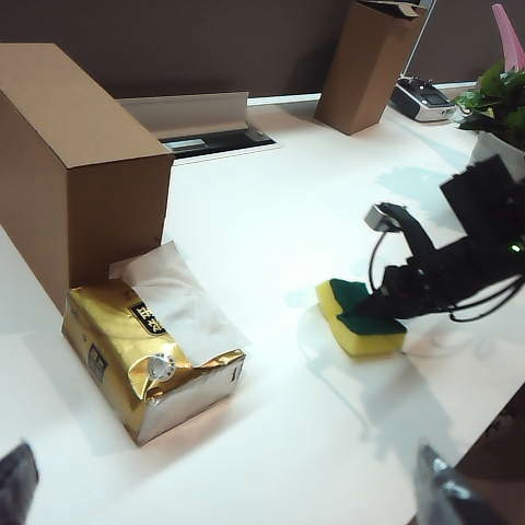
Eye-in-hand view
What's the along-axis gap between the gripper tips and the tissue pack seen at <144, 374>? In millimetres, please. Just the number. 228
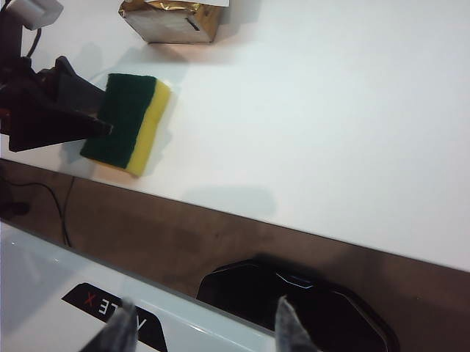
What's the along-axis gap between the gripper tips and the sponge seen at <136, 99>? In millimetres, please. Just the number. 284
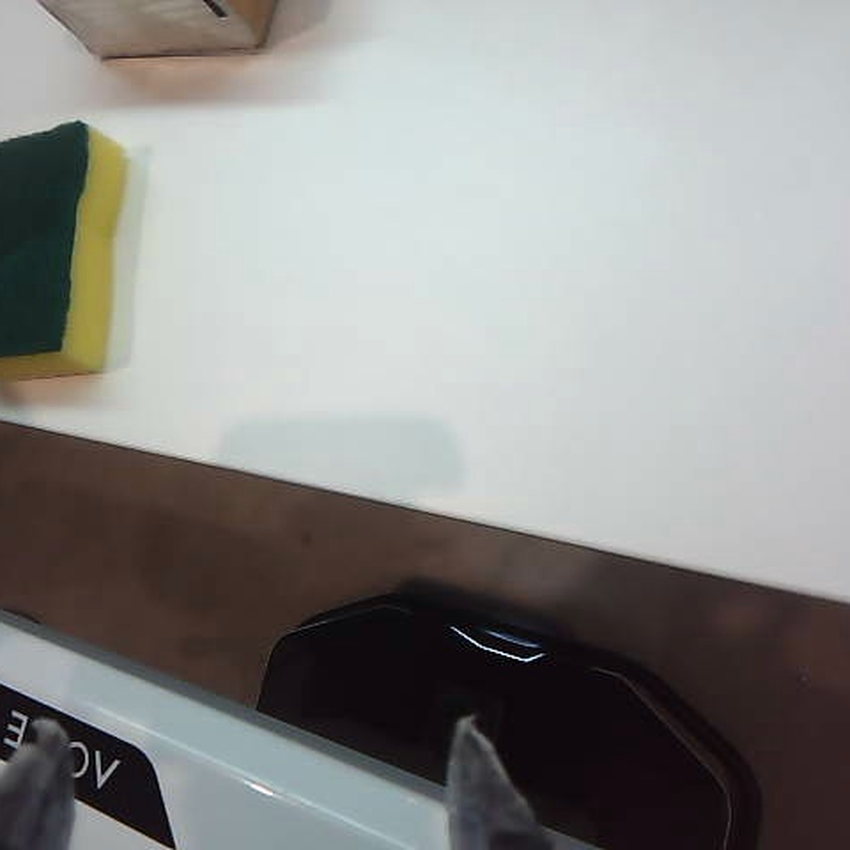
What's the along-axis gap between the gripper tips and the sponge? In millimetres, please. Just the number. 252
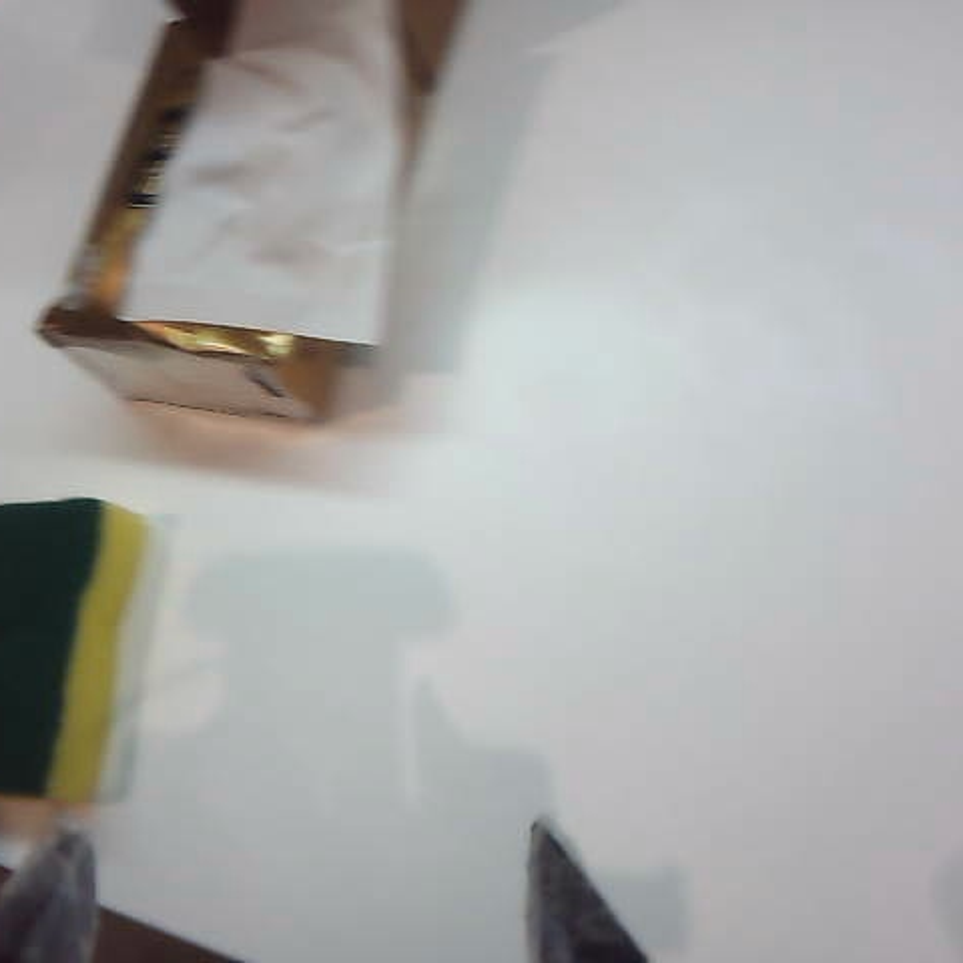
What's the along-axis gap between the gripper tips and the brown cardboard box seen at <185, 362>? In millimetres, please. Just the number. 216
